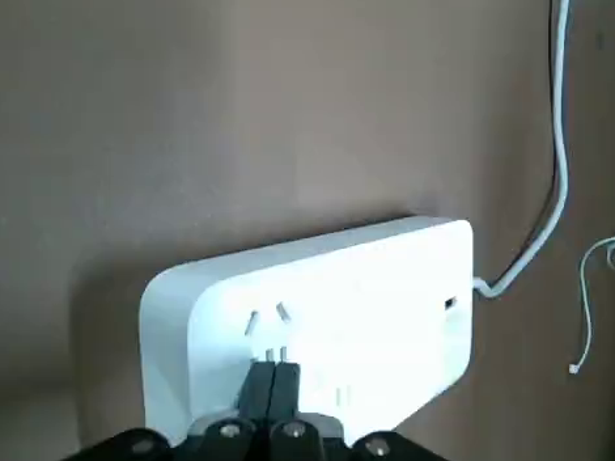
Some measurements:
Let me know the depth of the point at column 278, row 290. Answer: 16.6 centimetres.
How far is the strip located at column 335, row 328 from where the picture was taken? Answer: 18.9 centimetres.
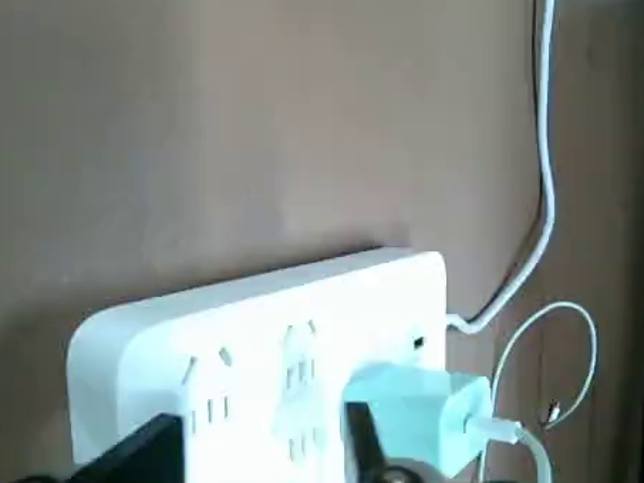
Let me know the depth of the power strip located at column 275, row 368. Answer: 18.2 centimetres.
How far is the point at column 418, row 267 from where the picture was taken? Answer: 25.6 centimetres.
